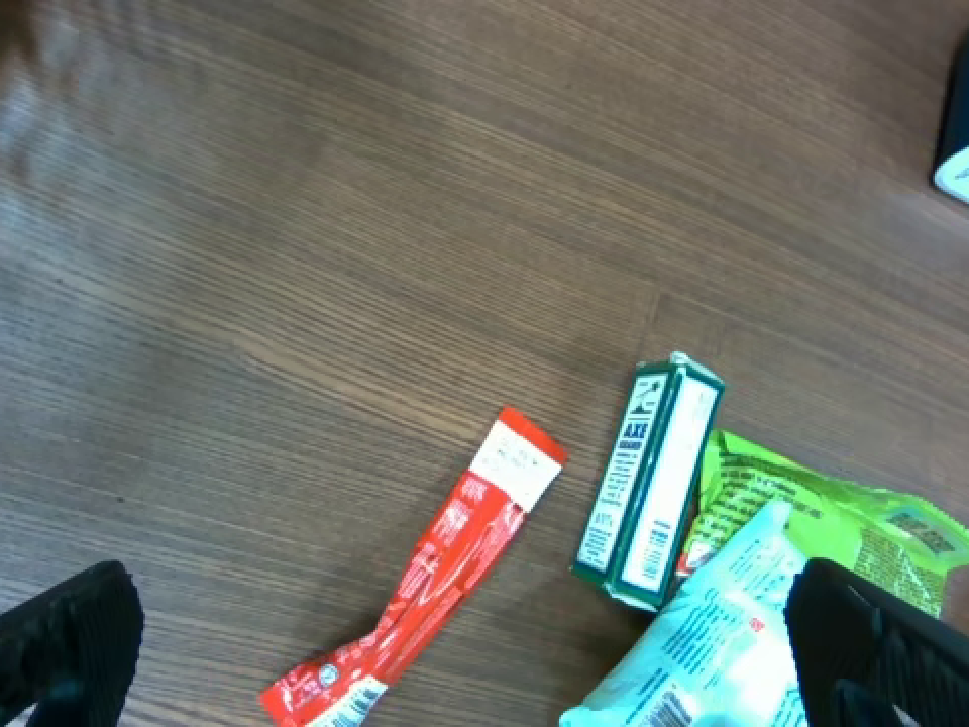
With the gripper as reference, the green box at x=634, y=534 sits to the right.
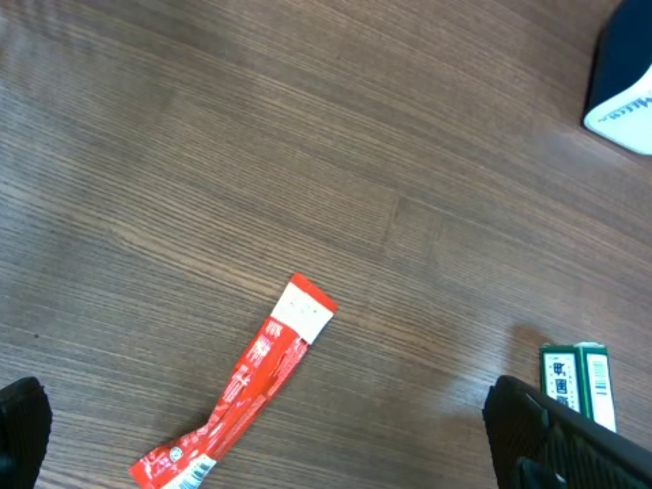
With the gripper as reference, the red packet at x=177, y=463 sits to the left.
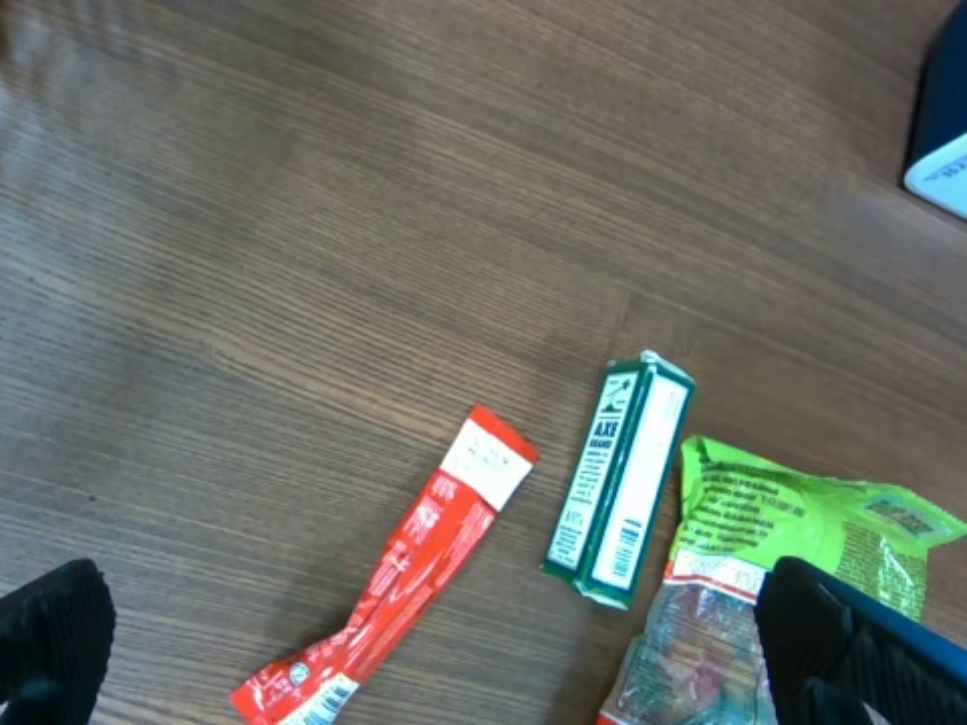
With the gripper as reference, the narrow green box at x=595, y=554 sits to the right.
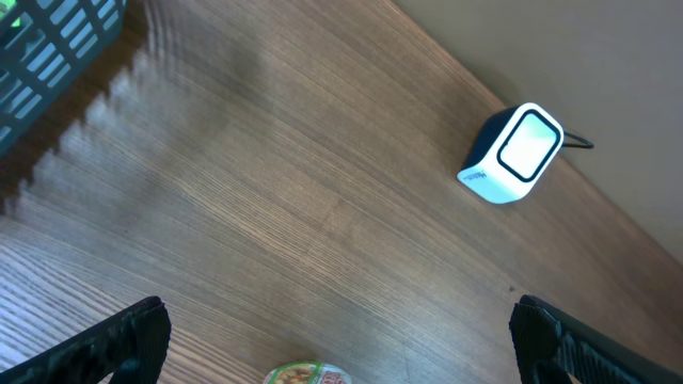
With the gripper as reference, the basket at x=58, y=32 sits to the left.
